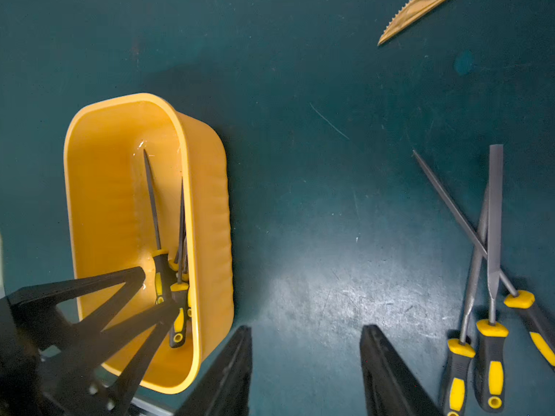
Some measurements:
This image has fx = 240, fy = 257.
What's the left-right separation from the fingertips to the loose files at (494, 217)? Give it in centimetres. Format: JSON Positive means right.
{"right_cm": 14}
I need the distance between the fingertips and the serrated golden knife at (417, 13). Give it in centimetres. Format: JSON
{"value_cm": 23}
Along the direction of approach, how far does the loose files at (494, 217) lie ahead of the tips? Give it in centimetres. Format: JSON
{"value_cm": 9}
